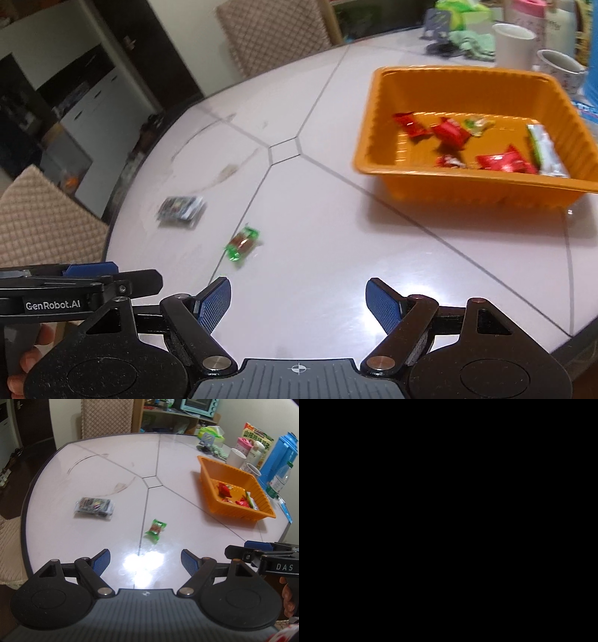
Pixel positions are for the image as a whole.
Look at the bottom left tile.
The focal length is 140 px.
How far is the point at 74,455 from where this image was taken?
432mm

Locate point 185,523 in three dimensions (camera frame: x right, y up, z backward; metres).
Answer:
(0.092, -0.016, -0.321)

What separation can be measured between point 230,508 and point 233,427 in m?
1.297

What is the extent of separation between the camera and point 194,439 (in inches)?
26.64

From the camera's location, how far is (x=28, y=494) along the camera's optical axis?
1.004 feet

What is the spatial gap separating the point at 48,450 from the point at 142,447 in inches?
86.49

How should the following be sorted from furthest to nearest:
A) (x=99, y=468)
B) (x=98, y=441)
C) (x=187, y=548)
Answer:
(x=98, y=441), (x=99, y=468), (x=187, y=548)

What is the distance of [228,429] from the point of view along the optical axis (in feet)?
3.462

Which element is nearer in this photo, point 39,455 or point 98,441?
point 98,441

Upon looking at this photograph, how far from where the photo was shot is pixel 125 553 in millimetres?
260

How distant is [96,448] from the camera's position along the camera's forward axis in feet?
1.560

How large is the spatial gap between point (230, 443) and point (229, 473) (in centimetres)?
109.0

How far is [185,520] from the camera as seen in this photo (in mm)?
328

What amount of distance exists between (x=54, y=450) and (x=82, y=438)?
50.76 inches

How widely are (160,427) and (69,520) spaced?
1508 millimetres

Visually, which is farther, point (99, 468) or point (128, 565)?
point (99, 468)

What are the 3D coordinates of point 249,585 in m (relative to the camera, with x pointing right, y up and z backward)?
(0.056, -0.037, -0.053)

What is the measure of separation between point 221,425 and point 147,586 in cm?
162.7

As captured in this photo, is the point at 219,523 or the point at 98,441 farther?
the point at 98,441

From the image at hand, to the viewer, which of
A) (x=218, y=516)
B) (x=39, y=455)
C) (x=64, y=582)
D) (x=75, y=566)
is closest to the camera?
(x=64, y=582)

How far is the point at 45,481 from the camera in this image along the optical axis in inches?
13.48

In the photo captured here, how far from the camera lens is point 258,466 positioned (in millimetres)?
596

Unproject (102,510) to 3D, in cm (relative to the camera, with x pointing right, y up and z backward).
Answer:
(-9.1, 1.3, -28.0)
